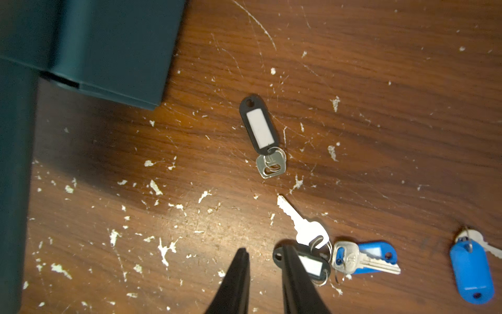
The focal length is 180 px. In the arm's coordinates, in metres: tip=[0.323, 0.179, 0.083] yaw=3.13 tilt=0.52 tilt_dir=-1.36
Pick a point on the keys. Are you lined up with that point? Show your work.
Keys: at (300, 224)
Going straight down, the gripper lands at: (265, 219)
Gap right in the picture ≈ 0.031 m
Gap up in the picture ≈ -0.002 m
Picture right, in the arm's axes = (cos(yaw), sin(yaw)) = (cos(3.13), sin(3.13)) = (-1.000, 0.012)
Picture up, in the arm's axes = (-sin(yaw), cos(yaw)) = (-0.012, -1.000)
Move = gap right × picture right + gap up × picture up = 0.031 × (-1.000, 0.012) + (-0.002) × (-0.012, -1.000) = (-0.031, 0.002) m
New position = tip + move = (0.323, 0.179) + (-0.031, 0.002) = (0.292, 0.181) m
Length of the move = √((-0.031)² + 0.002²) = 0.031 m
Lined up (within 0.02 m)? 0.031 ≥ 0.02, so no
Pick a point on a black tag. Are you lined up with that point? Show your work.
Black tag: at (258, 127)
Going straight down, the gripper lands at: (265, 219)
Gap right in the picture ≈ -0.006 m
Gap up in the picture ≈ 0.078 m
Picture right, in the arm's axes = (cos(yaw), sin(yaw)) = (cos(3.13), sin(3.13)) = (-1.000, 0.012)
Picture up, in the arm's axes = (-sin(yaw), cos(yaw)) = (-0.012, -1.000)
Move = gap right × picture right + gap up × picture up = -0.006 × (-1.000, 0.012) + 0.078 × (-0.012, -1.000) = (0.005, -0.078) m
New position = tip + move = (0.323, 0.179) + (0.005, -0.078) = (0.328, 0.101) m
Length of the move = √(0.005² + (-0.078)²) = 0.078 m
Lined up (within 0.02 m)? 0.078 ≥ 0.02, so no
